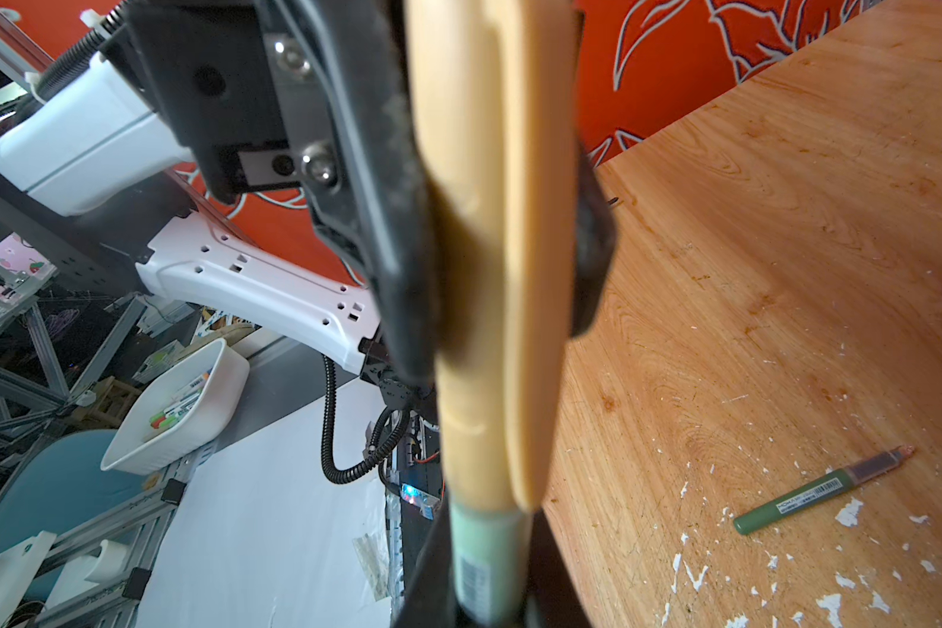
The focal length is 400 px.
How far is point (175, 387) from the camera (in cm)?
73.9
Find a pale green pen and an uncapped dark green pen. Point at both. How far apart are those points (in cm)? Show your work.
Pale green pen: pixel (485, 552), depth: about 5.7 cm
Uncapped dark green pen: pixel (821, 489), depth: about 27.1 cm
Gap across the image: about 24.7 cm
Depth gap = 27.1 - 5.7 = 21.4 cm
Straight-line distance = sqrt(gap across the image^2 + depth gap^2) = sqrt(24.7^2 + 21.4^2) = 32.7 cm
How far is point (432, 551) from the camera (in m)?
0.07
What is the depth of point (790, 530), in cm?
27.3
